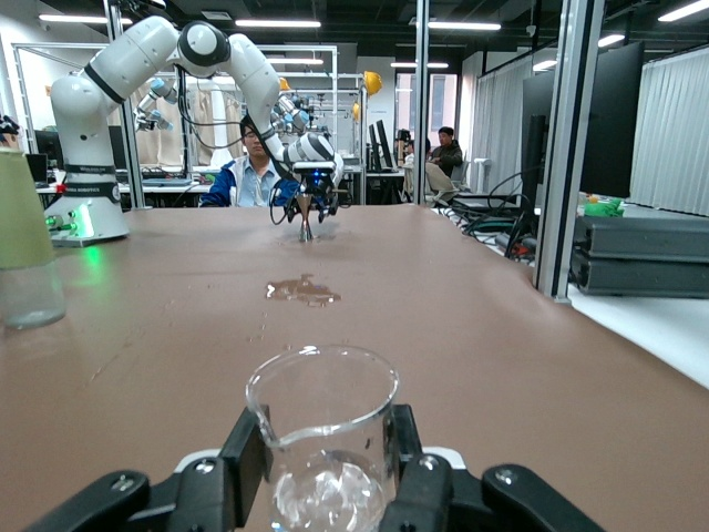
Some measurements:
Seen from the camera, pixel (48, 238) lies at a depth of 58.3 centimetres.
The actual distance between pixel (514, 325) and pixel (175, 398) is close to 43.1 centimetres.
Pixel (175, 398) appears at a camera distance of 41.5 centimetres.
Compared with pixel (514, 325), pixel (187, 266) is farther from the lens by 29.5 centimetres.
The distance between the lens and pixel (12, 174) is 53.1 centimetres.
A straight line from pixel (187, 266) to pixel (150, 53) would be 58.1 centimetres long.
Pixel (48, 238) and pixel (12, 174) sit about 9.3 centimetres from each other.
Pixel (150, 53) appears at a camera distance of 105.5 centimetres.
